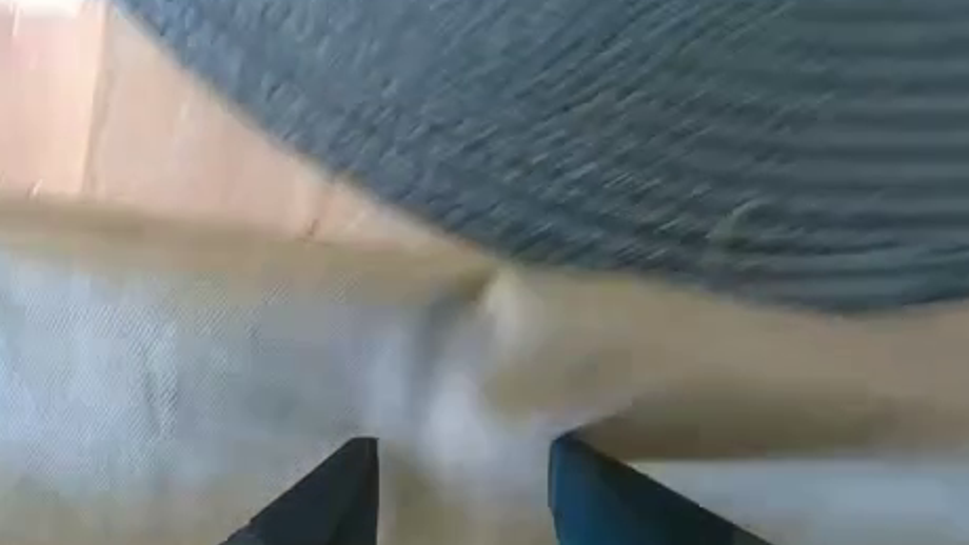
In end-effector terms, how much left/right and up/down until the tool tip points at the small pucker seen at (491, 358)? I need it in centimetres.
Answer:
right 0.6 / up 1.4
What two moves in the plane normal to the approach direction would put the TCP in line with the folded tan napkin seen at (104, 369)? I need it in centimetres.
Answer:
left 6.9 / up 0.7
Camera distance of the folded tan napkin seen at (104, 369)? I need it in centimetres.
Answer:
13.4
What forward advance puts the fingertips level with the small pucker seen at (491, 358)? I need it in centimetres.
Answer:
1.5
